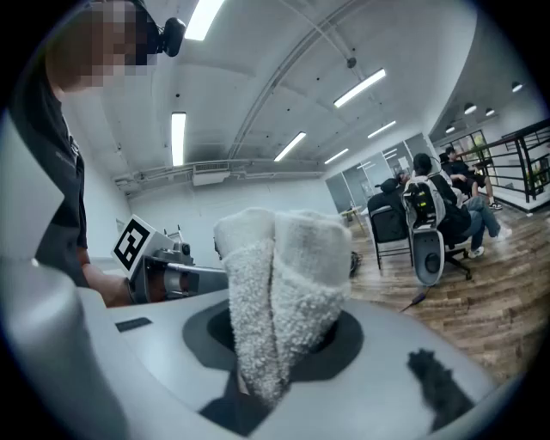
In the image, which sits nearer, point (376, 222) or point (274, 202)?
point (376, 222)

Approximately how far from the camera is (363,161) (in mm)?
4808

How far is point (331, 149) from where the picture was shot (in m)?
5.56

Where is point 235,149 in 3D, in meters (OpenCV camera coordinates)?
(-1.132, -1.939, 3.109)

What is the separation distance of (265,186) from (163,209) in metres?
3.27

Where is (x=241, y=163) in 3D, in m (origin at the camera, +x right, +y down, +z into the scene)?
(-1.075, -1.781, 3.658)

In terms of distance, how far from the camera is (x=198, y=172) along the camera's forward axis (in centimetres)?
270.8

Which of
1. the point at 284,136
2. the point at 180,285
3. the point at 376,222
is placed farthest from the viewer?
the point at 284,136

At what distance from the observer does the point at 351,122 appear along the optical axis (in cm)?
395.5

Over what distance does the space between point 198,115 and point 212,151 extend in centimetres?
119.3

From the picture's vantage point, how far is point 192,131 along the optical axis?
6.733 feet

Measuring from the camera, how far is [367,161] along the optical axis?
4713 millimetres

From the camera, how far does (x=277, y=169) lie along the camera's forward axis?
14.846ft

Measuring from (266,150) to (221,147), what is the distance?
6.082 ft

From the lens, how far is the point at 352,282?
1.47 metres

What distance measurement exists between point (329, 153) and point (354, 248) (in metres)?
5.17

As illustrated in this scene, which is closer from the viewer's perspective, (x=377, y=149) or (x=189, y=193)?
(x=189, y=193)
